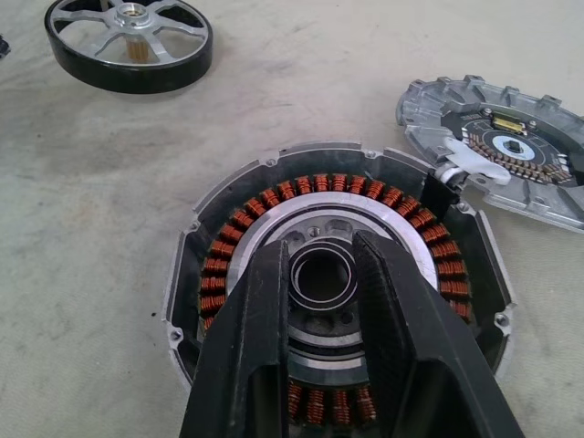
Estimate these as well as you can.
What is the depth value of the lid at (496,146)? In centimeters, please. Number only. 13.6
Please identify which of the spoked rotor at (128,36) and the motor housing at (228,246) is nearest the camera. motor housing
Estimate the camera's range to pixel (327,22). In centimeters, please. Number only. 21.7
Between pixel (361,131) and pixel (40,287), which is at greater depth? pixel (361,131)
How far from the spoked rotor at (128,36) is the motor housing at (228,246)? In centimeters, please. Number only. 13.7
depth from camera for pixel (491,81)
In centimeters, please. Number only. 17.5
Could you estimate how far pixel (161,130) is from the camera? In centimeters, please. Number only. 17.3
